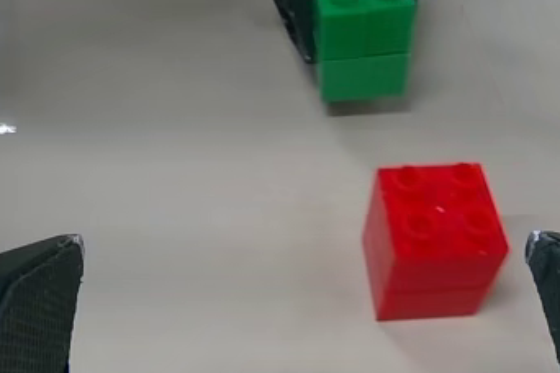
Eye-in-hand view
1. Which border of the frame, right or left, lies nearest the toy?
right
2. In OpenGL-style texture coordinates with v = 0 at the bottom of the image, which has the smaller v, the green cube at (372,77) or the toy?
the toy
3. Hooking the toy and towing it leftward across the picture would take it which way, away from the centre or toward the centre?
toward the centre
